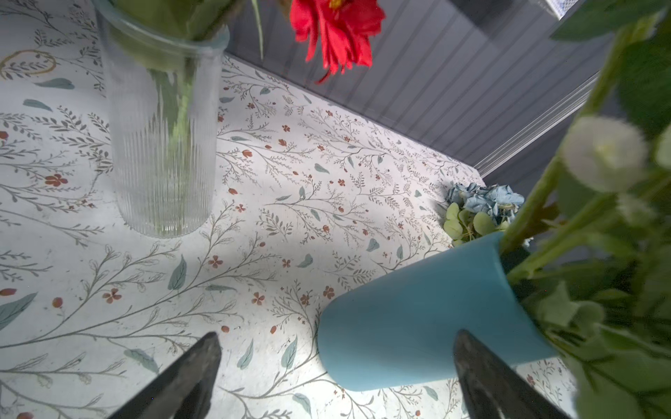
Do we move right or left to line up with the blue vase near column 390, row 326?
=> right
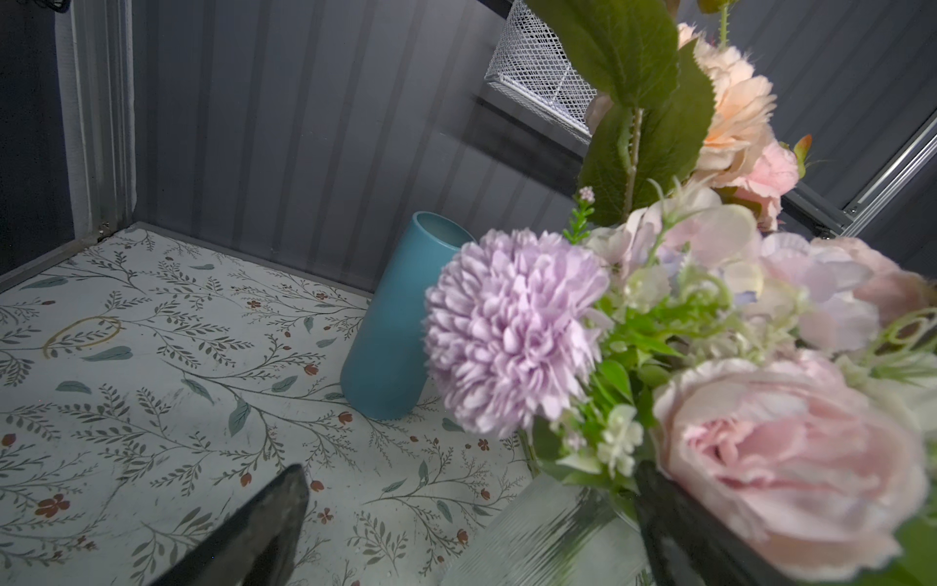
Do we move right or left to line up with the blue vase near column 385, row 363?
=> left
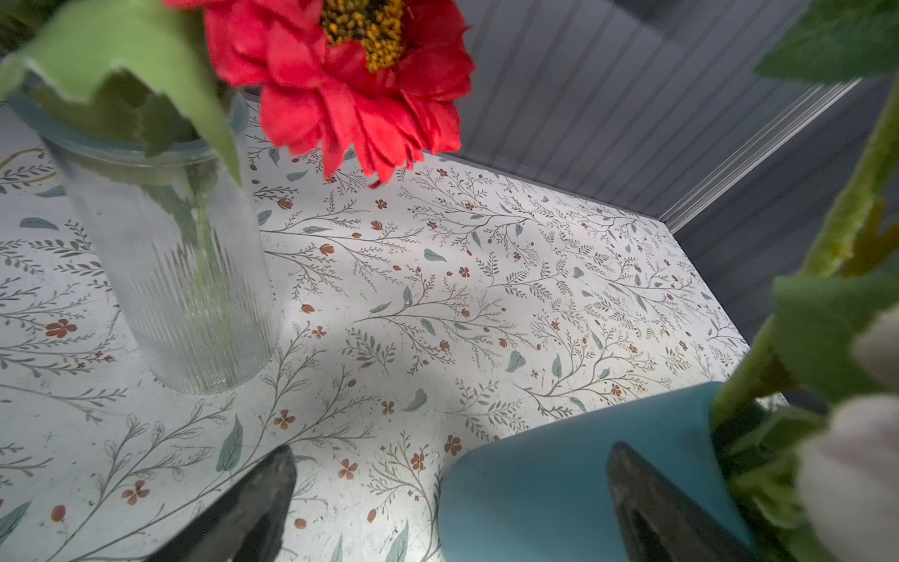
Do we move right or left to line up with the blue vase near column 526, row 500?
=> right
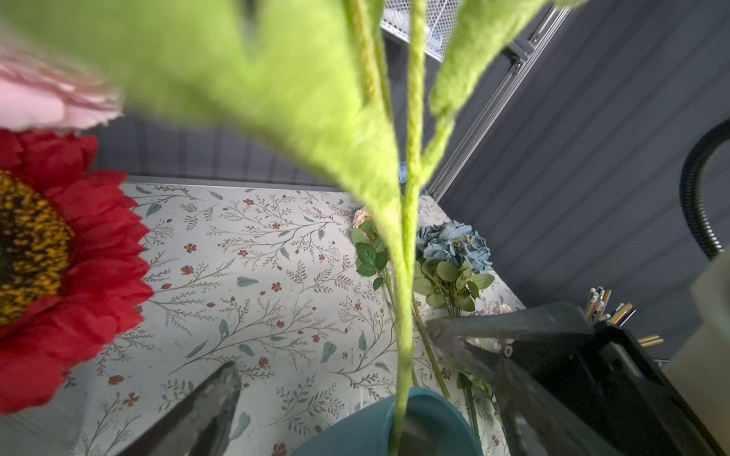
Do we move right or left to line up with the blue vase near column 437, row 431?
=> right
